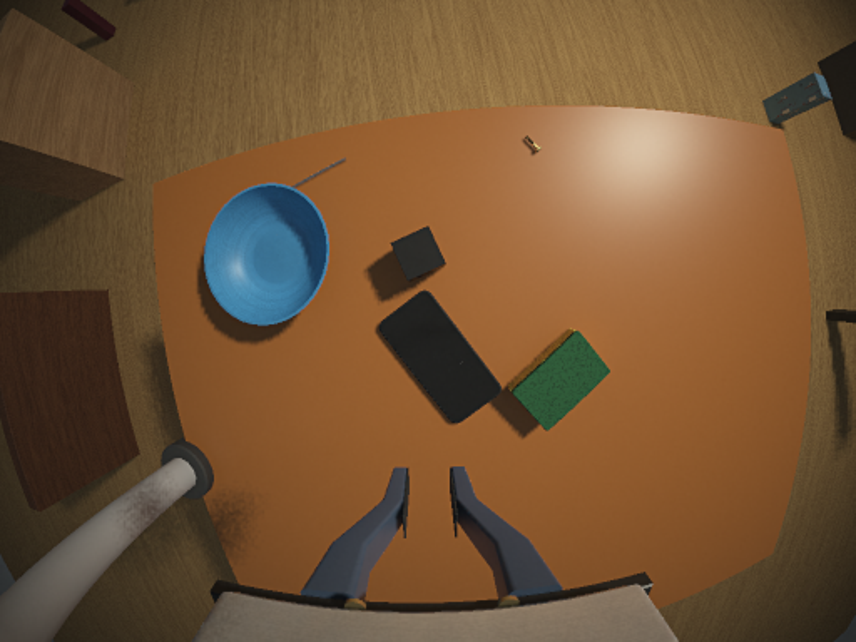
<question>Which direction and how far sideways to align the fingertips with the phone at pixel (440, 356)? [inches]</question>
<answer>Right by 0.6 in.</answer>
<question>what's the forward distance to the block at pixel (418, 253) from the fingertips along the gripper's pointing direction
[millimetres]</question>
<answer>About 254 mm.</answer>
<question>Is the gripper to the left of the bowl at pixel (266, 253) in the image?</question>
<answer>No.</answer>
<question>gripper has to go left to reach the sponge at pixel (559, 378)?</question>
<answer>No.</answer>
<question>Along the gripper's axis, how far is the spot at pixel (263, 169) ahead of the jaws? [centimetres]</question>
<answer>About 30.6 cm.</answer>
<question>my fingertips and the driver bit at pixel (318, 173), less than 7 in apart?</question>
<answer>No.</answer>
